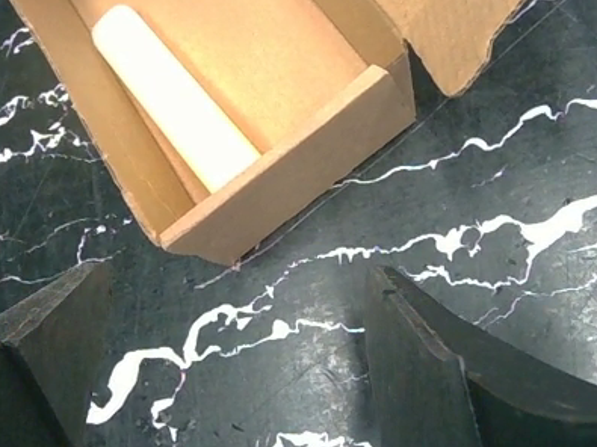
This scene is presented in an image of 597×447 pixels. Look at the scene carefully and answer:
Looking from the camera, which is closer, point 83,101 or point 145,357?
point 83,101

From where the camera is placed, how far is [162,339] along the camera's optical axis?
26.2 centimetres

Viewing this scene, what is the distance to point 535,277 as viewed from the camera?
0.22m

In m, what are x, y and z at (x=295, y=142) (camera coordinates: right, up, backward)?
(-0.001, 0.025, -0.199)

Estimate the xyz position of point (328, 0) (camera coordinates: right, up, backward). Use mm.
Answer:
(11, 84, -245)

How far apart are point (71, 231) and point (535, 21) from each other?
20.6 centimetres

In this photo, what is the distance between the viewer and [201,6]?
28.1 cm

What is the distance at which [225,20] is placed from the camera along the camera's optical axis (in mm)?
276

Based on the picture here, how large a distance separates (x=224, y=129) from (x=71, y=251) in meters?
0.09

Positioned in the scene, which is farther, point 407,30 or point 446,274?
point 446,274

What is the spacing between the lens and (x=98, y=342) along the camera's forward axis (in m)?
0.14

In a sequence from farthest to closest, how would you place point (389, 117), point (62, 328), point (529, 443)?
point (389, 117) → point (62, 328) → point (529, 443)

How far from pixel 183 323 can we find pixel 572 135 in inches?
6.23

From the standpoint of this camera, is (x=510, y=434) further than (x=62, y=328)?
No

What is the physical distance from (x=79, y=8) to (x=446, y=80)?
0.701 feet

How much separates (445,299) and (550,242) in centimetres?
3.9

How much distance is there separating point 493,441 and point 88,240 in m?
0.24

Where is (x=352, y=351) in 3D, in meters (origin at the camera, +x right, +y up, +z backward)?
(0.019, -0.045, -0.236)

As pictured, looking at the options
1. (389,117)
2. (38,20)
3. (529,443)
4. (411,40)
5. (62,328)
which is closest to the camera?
(529,443)

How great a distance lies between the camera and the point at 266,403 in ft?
0.80

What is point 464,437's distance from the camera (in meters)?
0.08

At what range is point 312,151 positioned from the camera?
209mm

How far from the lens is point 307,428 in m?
0.24
